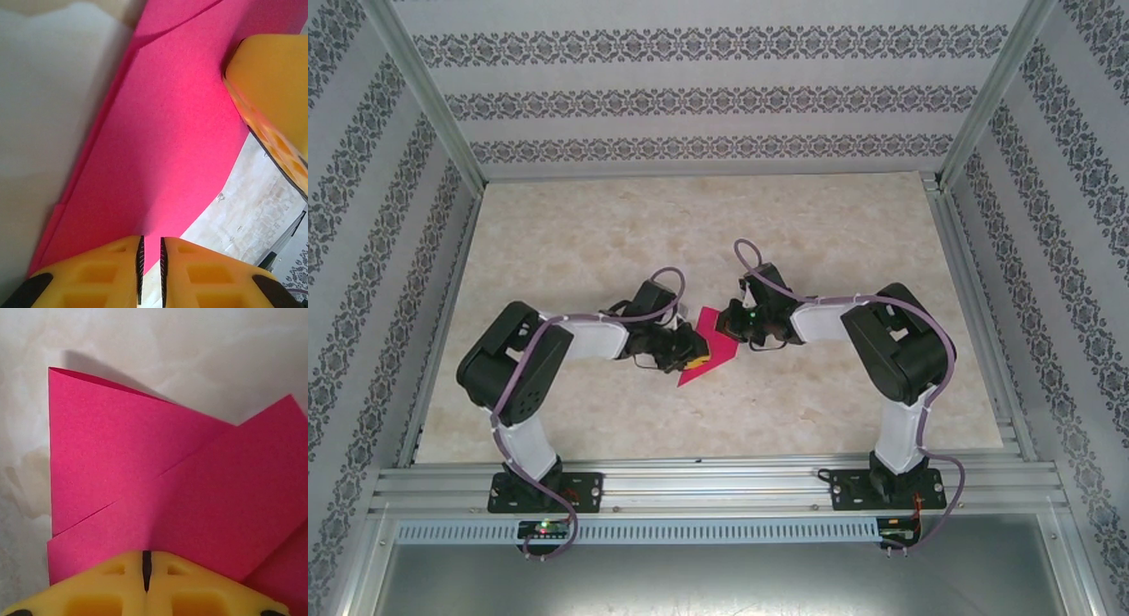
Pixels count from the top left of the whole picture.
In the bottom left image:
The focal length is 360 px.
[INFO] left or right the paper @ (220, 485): right
